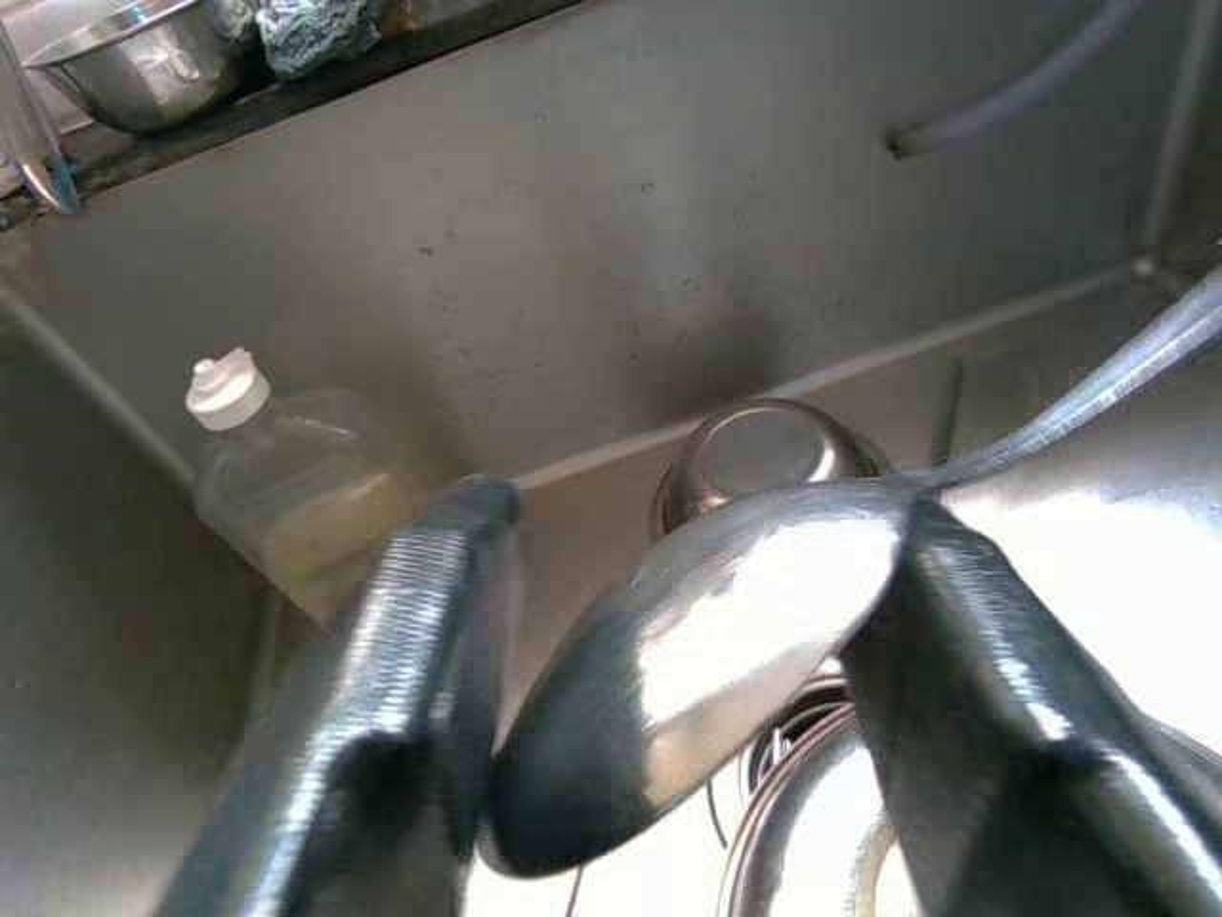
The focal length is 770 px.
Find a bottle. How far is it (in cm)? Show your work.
Location: (302, 486)
Edge pixels: (224, 537), (351, 394)
Apparent size = √((351 − 224)² + (537 − 394)²) = 191 px
True size ≈ 8.2 cm
Depth = focal length × true size / apparent size = 770 × 8.2 / 191 = 33.1 cm
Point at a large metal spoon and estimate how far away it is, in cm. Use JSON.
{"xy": [680, 660], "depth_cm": 7.2}
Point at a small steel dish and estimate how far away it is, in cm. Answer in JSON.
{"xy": [149, 65], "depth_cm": 27.1}
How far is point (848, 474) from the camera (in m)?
0.349
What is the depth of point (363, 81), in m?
0.283
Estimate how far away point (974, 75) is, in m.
0.320
